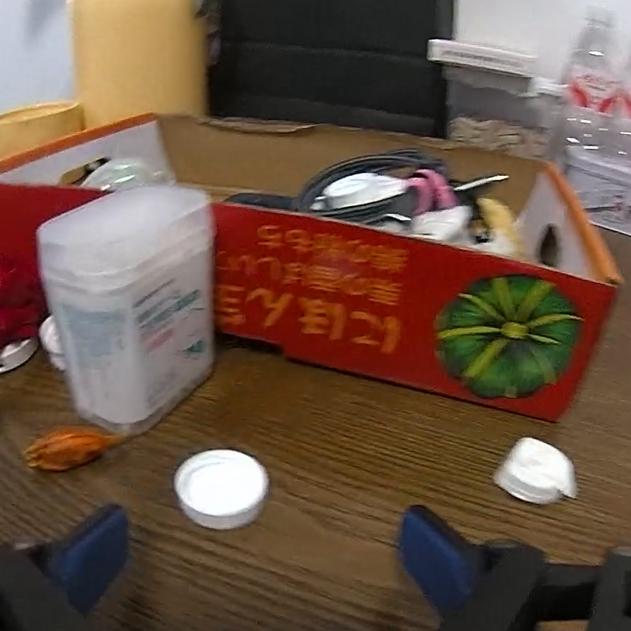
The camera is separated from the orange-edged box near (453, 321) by twenty-two centimetres.
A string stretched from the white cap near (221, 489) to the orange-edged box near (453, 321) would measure eleven centimetres.
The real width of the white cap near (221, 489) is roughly three centimetres.
